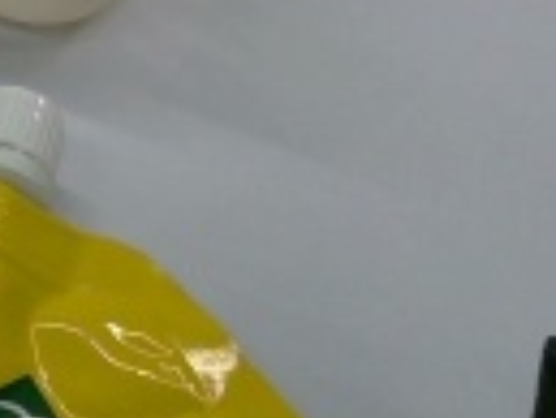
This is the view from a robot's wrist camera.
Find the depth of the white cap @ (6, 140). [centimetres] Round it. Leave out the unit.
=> 17
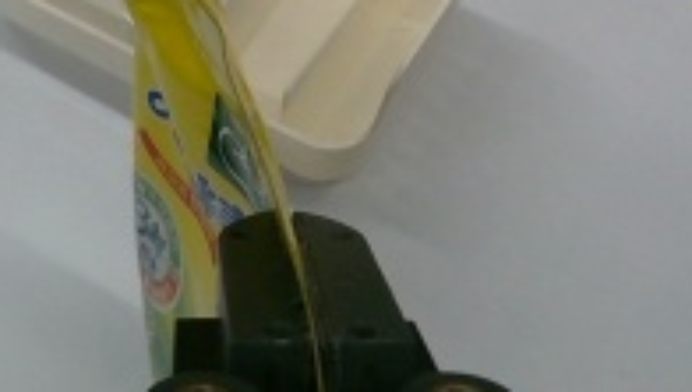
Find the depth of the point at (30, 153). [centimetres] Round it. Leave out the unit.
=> 36
